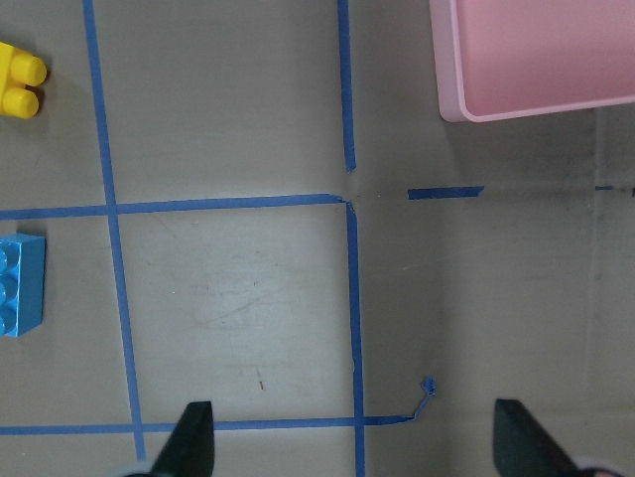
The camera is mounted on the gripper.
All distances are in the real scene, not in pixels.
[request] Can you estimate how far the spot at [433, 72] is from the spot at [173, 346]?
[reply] 378 millimeters
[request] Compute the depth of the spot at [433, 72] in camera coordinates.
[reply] 433 millimeters
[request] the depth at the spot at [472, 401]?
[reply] 484 millimeters
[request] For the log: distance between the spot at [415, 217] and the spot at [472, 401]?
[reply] 206 millimeters
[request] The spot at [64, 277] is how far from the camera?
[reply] 474 millimeters
